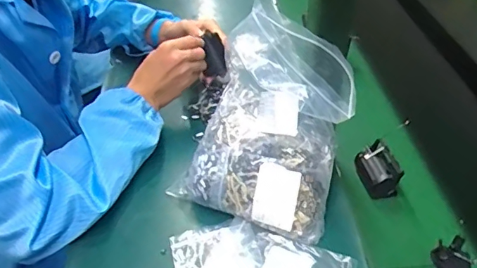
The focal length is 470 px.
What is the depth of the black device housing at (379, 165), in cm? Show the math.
Edge pixels: (366, 148), (393, 196)
Actual span: about 7.5 cm
Span in pixels = sqrt((393 - 366)^2 + (196 - 148)^2) = 55 px
Distance = focal length * actual span / span in pixels = 470 * 7.5 / 55 = 64.1 cm
